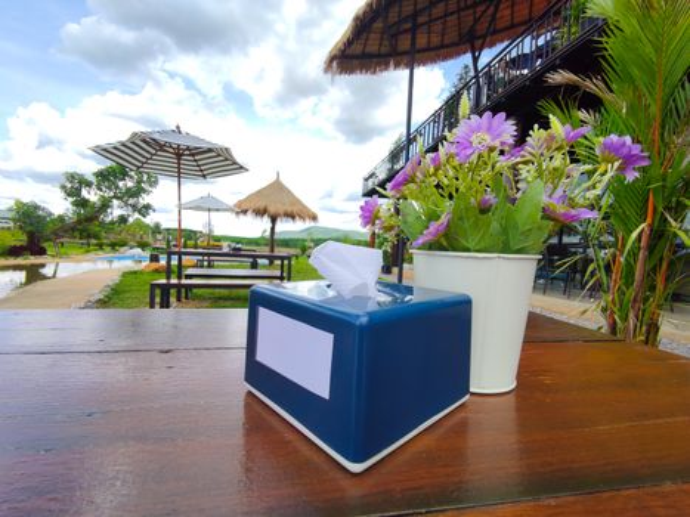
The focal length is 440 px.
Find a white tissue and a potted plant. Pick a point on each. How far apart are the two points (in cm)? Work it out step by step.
White tissue: pixel (349, 268), depth ≈ 38.0 cm
Potted plant: pixel (497, 219), depth ≈ 41.9 cm
Gap across the image ≈ 14.9 cm
Depth gap = 41.9 − 38.0 = 3.9 cm
Distance = √(gap across the image² + depth gap²) = √(14.9² + 3.9²) = 15.4 cm
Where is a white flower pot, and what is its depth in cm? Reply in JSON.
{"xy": [488, 307], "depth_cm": 41.3}
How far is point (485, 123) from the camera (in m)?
0.412
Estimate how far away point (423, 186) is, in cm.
45.0
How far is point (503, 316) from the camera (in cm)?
41.6
